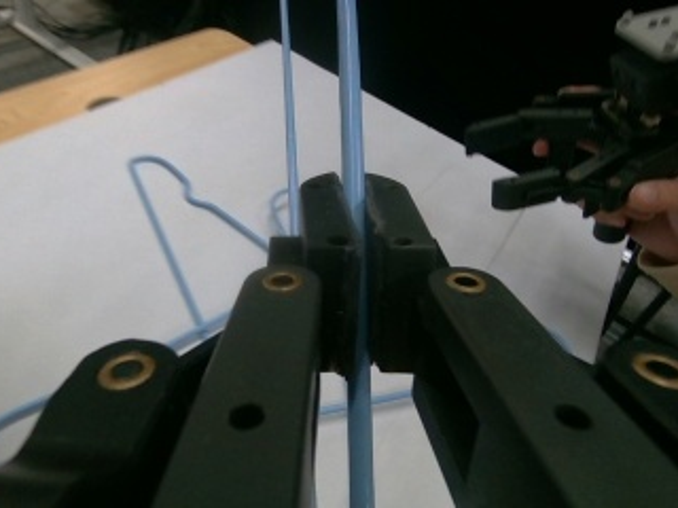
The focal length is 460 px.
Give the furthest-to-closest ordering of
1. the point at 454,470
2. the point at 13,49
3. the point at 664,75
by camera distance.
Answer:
the point at 13,49 > the point at 664,75 > the point at 454,470

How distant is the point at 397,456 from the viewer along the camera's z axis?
0.29 meters

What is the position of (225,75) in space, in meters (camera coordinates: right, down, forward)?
(-0.134, -0.211, 0.535)

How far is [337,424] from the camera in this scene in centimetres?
29.2

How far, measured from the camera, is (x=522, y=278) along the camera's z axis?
42.5cm

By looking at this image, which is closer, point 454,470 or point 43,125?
point 454,470

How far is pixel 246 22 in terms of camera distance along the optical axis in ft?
4.67

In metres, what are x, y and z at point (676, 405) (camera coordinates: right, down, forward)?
(0.042, 0.019, 0.059)

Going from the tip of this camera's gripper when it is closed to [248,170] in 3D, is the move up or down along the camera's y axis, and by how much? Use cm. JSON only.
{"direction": "up", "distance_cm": 7.5}

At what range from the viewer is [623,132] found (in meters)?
0.30

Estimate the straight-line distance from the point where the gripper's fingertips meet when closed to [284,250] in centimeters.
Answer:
1.5

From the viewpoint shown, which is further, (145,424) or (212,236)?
(212,236)

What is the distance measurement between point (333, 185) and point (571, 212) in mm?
470

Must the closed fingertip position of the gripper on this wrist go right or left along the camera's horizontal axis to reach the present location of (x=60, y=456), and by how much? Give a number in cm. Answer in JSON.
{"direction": "left", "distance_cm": 3.0}

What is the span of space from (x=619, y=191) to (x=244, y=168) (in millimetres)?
303

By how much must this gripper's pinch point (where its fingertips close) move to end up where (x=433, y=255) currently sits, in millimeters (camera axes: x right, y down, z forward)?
(18, 5, -19)

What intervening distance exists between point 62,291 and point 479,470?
318mm

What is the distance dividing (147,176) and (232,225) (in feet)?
0.30

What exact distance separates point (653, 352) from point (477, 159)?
0.50 m

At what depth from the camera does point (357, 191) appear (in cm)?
11.1

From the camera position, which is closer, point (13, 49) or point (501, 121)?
point (501, 121)

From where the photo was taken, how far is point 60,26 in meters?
1.71

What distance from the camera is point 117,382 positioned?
60mm

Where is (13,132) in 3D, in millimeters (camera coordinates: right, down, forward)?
(-308, -116, 419)

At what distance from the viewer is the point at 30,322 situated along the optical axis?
28.3 centimetres

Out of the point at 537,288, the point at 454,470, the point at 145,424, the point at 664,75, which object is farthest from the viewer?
the point at 537,288

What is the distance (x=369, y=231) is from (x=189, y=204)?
0.32 m
